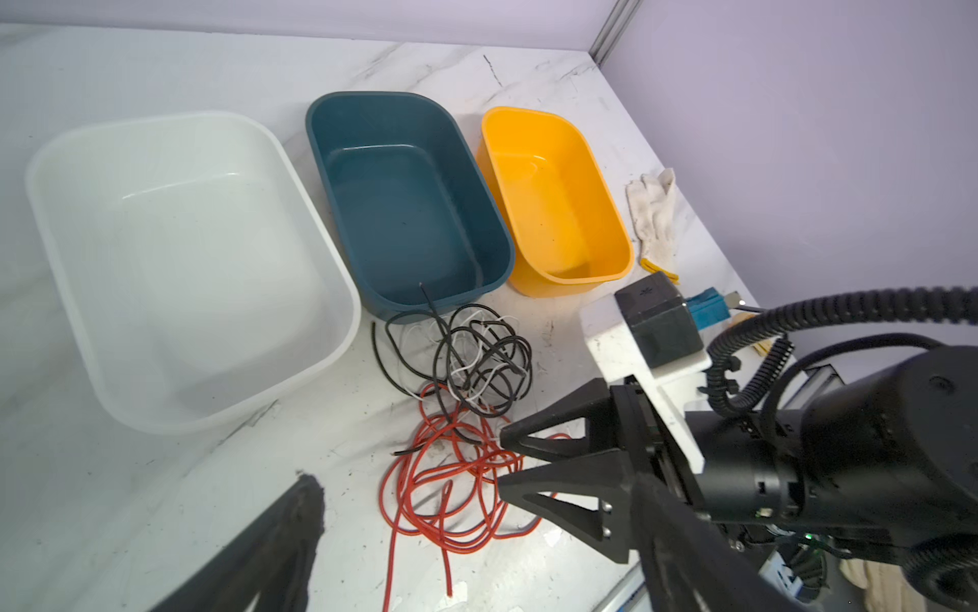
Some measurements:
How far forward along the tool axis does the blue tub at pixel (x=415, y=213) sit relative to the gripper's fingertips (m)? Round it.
0.35m

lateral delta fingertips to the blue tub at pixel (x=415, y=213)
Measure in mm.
72mm left

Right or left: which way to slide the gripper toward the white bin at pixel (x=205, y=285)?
Left

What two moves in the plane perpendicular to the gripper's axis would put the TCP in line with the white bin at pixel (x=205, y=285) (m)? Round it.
0.24m left, 0.04m down

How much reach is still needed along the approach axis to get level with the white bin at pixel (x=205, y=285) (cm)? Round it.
22cm

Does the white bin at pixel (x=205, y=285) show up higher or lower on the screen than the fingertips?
Higher

